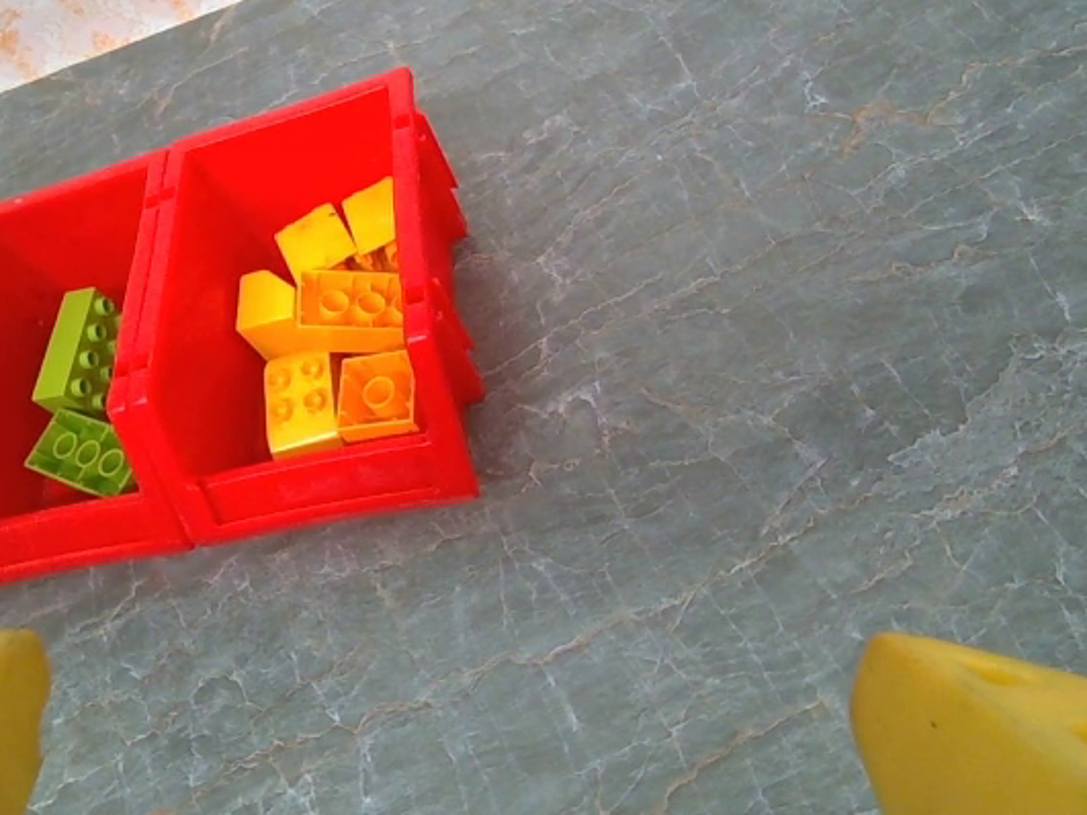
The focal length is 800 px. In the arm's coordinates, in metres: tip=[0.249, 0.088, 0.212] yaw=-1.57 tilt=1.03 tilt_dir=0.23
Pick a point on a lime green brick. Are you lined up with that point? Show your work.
Lime green brick: at (80, 351)
Where the gripper would land if lowered straight down: (673, 780)
Gap right in the picture ~ -0.253 m
Gap up in the picture ~ 0.190 m
Picture right, in the arm's axes = (cos(yaw), sin(yaw)) = (cos(-1.57), sin(-1.57)) = (0.001, -1.000)
Picture up, in the arm's axes = (-sin(yaw), cos(yaw)) = (1.000, 0.001)
Move = gap right * picture right + gap up * picture up = -0.253 * (0.001, -1.000) + 0.190 * (1.000, 0.001) = (0.190, 0.253) m
Goal = tip + move = (0.249, 0.088) + (0.190, 0.253) = (0.439, 0.341) m
Length of the move = sqrt(0.190**2 + 0.253**2) = 0.316 m
Lined up (within 0.02 m)? 0.316 >= 0.02, so no
